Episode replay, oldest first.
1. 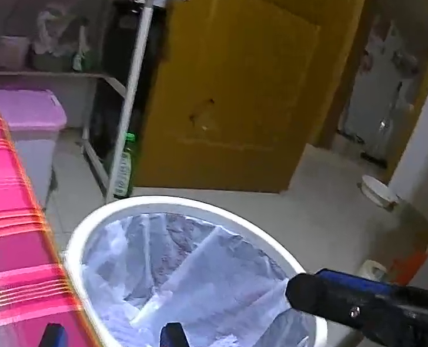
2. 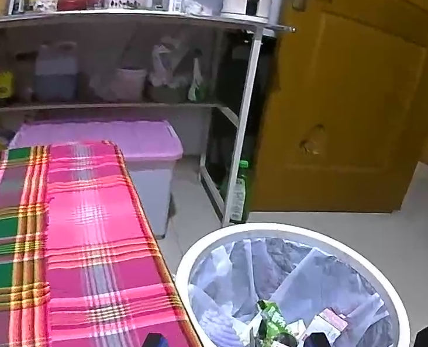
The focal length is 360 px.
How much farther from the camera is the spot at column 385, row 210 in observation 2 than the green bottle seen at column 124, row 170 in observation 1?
0.39 meters

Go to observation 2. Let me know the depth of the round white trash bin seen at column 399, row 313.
0.32 meters

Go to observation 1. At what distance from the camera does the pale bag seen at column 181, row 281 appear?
0.42 meters

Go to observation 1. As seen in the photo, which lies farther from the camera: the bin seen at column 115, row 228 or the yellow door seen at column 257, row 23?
The yellow door

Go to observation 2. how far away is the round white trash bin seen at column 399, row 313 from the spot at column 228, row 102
1.10 meters

